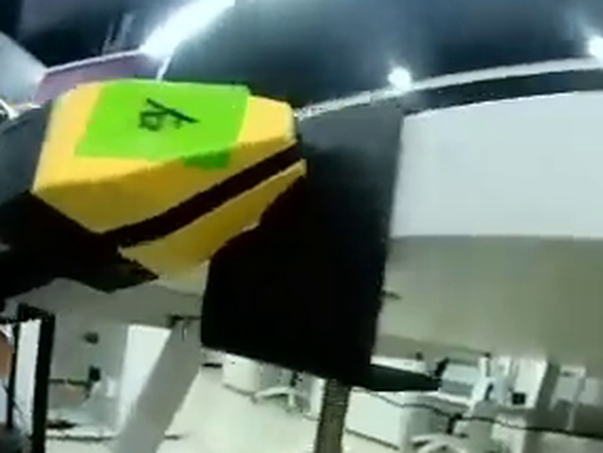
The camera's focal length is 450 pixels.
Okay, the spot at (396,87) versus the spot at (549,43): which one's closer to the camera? The spot at (549,43)
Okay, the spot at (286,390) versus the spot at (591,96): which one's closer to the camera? The spot at (591,96)
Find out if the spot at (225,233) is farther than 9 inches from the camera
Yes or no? No
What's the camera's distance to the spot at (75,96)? 3.1 inches
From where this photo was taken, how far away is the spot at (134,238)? 3.6 inches
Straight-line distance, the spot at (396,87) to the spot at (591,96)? 150.0 inches
